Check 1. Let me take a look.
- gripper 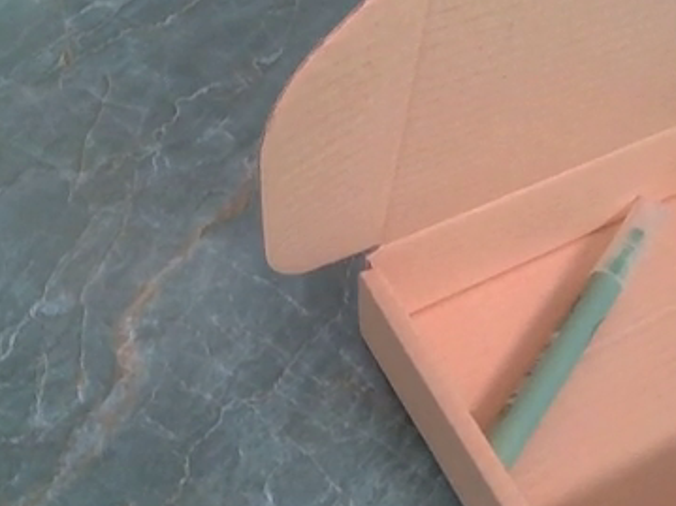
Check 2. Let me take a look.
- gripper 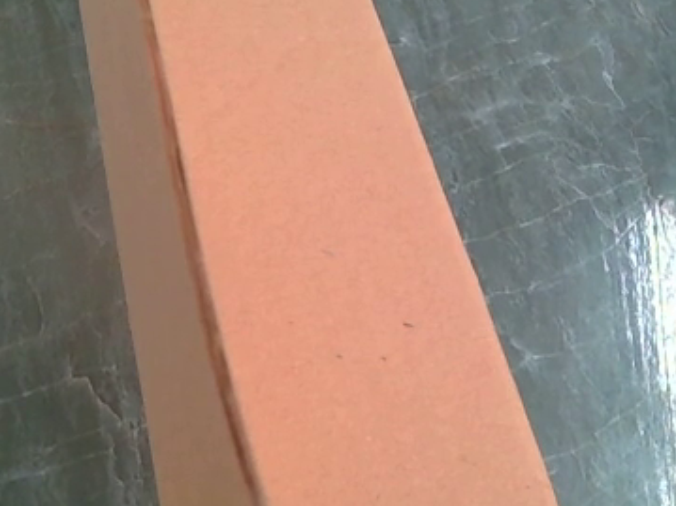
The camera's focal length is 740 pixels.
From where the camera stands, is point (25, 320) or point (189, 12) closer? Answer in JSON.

{"result": "point (189, 12)"}

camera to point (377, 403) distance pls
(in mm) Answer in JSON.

{"result_mm": 73}

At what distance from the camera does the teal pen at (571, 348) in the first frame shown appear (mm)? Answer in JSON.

{"result_mm": 226}

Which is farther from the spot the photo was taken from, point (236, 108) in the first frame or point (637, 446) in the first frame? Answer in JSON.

{"result": "point (236, 108) in the first frame"}

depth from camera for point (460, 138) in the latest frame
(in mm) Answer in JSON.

{"result_mm": 232}

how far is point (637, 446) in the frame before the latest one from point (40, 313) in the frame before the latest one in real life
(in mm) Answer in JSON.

{"result_mm": 190}

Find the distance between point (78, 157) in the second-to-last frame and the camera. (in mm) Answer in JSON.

{"result_mm": 262}

